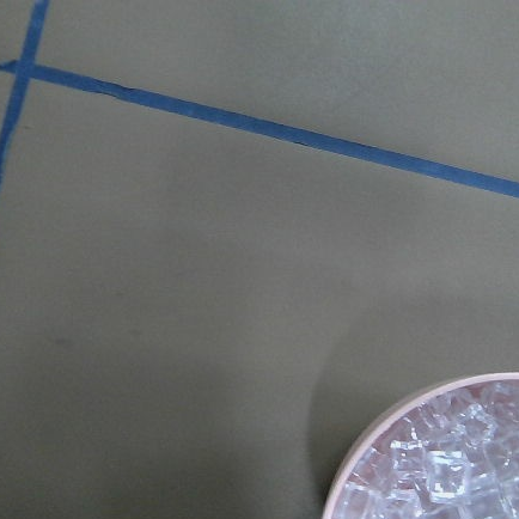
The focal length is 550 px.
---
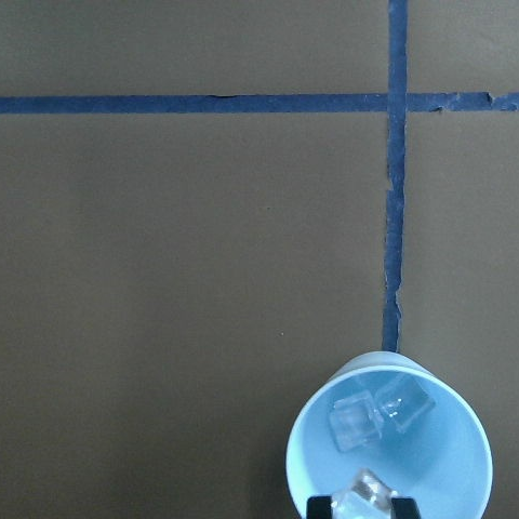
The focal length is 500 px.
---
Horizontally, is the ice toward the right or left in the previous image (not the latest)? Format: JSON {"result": "right"}
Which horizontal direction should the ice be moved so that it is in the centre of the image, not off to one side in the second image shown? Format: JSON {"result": "left"}
